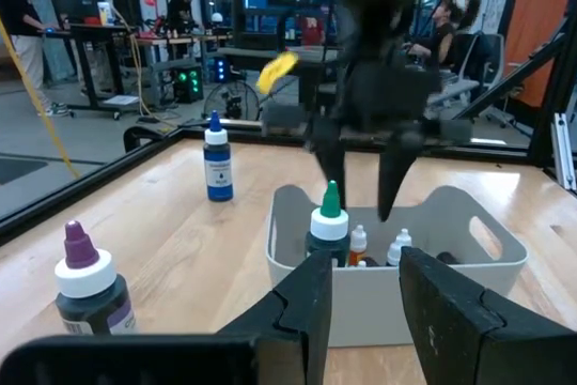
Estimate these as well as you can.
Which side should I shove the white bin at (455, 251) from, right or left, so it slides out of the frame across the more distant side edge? right
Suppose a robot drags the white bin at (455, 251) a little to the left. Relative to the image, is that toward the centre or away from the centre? toward the centre
